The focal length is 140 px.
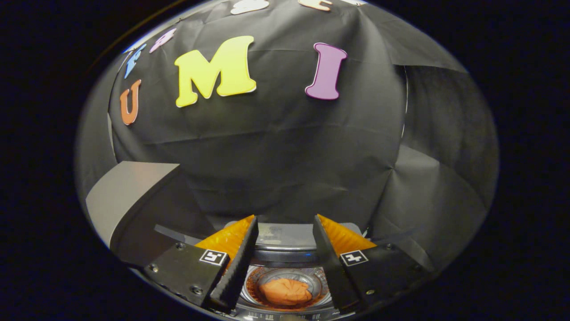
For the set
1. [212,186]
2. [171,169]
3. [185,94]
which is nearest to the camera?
[171,169]

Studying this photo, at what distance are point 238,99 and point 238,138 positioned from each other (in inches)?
7.06

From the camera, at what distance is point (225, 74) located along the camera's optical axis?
0.391 metres

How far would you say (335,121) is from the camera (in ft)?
1.762

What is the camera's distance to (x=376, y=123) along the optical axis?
1.537 ft

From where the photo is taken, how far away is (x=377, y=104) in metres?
0.438

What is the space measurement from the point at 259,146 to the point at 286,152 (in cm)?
11.3

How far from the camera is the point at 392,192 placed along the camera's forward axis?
48.2 cm

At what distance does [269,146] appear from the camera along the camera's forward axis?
568mm

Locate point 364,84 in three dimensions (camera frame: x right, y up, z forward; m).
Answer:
(0.300, 0.356, 0.429)

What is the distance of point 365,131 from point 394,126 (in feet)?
0.436

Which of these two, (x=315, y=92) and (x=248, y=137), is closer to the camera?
(x=315, y=92)

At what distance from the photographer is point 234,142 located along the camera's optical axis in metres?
0.543

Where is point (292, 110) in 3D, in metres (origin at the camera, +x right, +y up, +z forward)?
(0.012, 0.222, 0.504)

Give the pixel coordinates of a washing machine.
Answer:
(285, 243)

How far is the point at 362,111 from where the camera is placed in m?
0.484

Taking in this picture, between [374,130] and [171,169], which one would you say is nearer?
[171,169]

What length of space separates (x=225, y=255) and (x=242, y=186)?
2.041 ft
